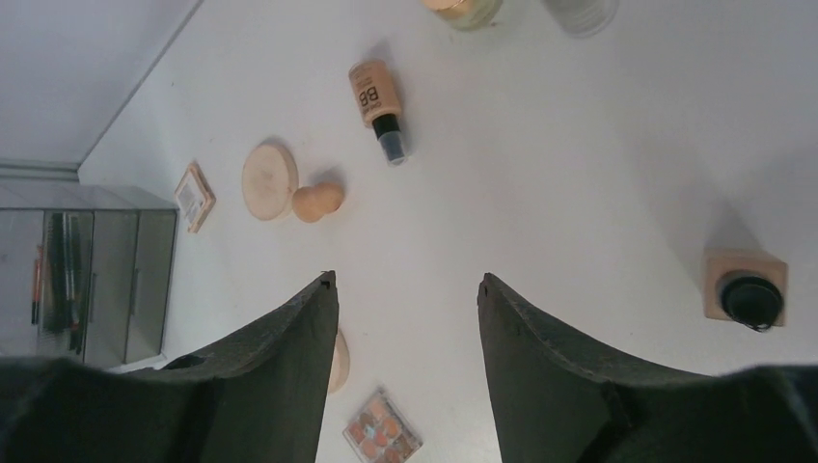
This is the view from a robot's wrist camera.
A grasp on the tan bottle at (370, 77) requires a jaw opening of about 3.5 cm.
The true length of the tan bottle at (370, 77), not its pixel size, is 9.5 cm.
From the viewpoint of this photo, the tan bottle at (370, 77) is 36.6 cm away.
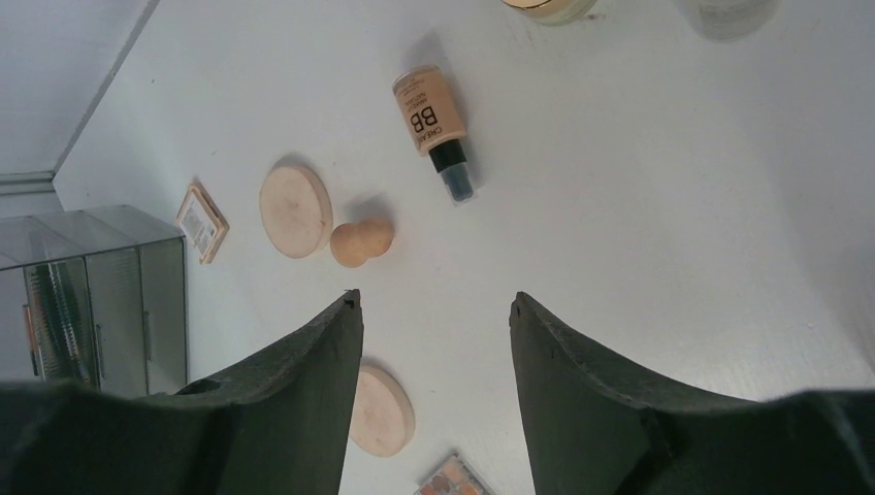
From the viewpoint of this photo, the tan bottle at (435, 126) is 29.8 cm away.
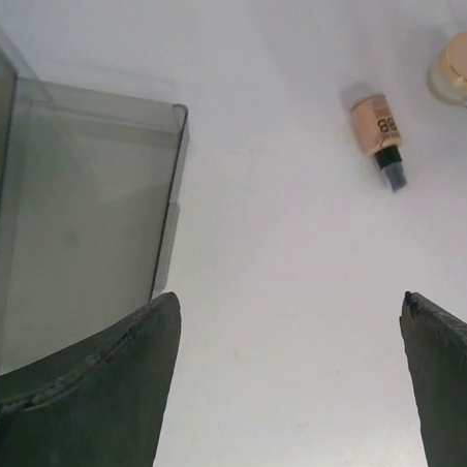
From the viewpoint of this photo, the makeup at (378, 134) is 41.0 cm away.
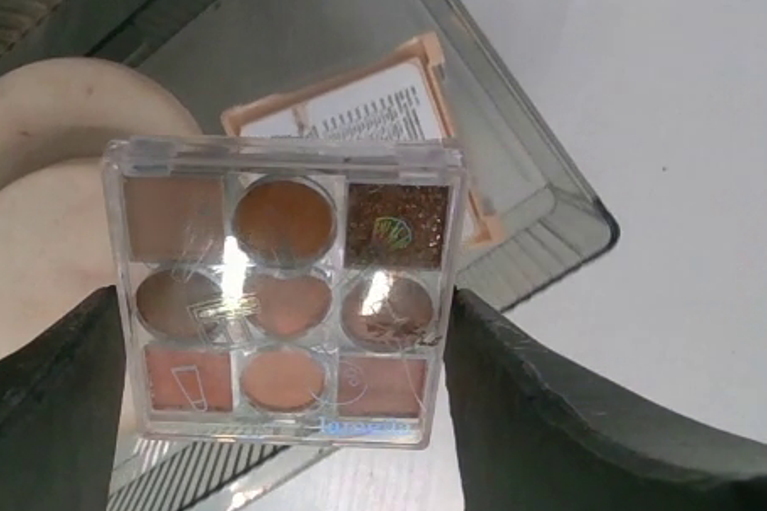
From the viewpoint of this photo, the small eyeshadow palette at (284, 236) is 12.9 cm away.
